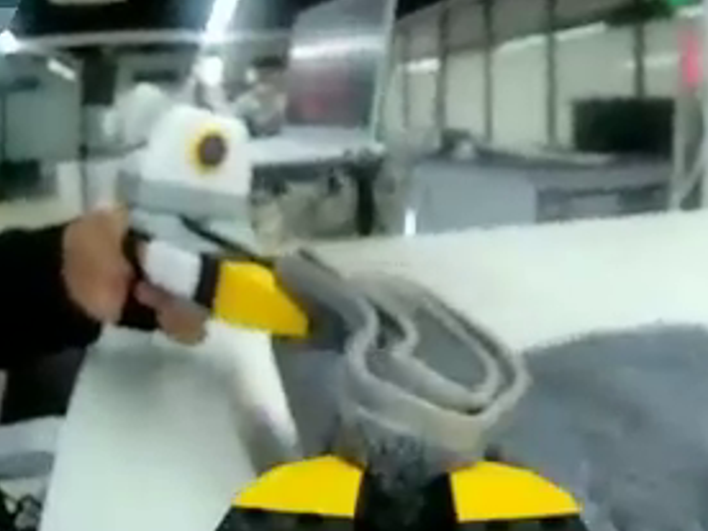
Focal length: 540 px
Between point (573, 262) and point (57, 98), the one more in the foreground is point (573, 262).
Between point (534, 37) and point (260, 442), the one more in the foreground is point (260, 442).
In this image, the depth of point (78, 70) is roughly 13.4 ft.
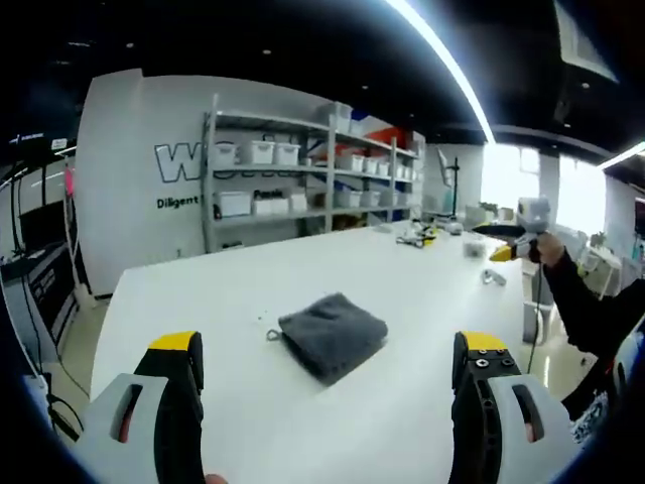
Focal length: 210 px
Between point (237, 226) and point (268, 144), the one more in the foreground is point (268, 144).
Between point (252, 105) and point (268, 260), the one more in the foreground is point (268, 260).
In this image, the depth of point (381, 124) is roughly 13.6 ft.
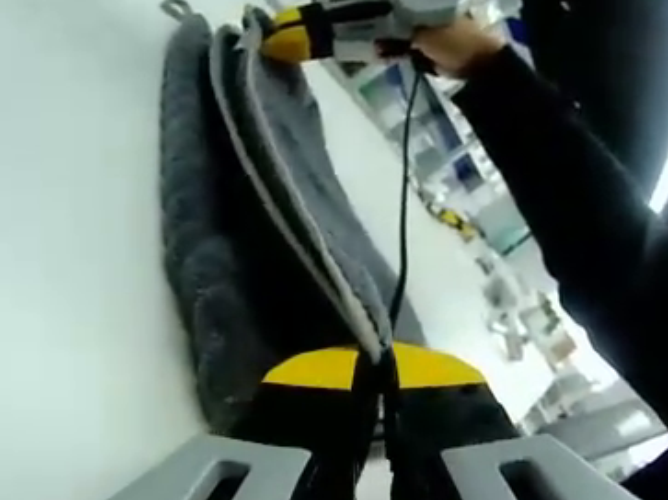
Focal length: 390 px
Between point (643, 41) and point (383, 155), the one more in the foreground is point (383, 155).
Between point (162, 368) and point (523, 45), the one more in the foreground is point (162, 368).
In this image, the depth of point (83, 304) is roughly 0.3 ft.
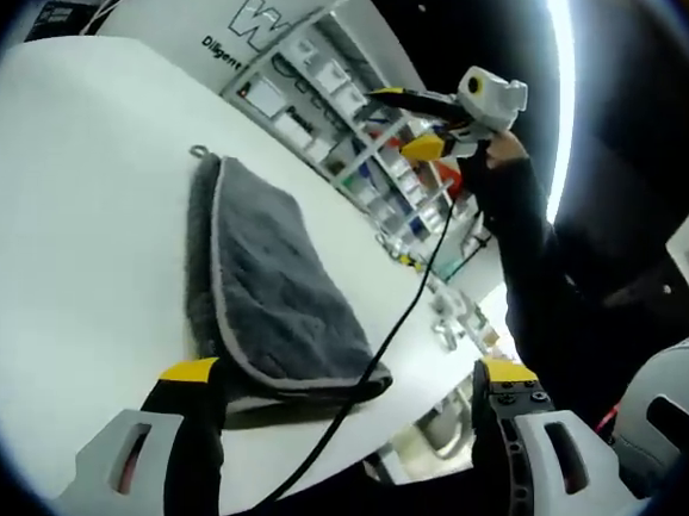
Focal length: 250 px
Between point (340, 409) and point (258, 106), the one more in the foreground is point (340, 409).
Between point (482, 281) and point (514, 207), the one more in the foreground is point (514, 207).
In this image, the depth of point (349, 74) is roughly 7.7 ft.
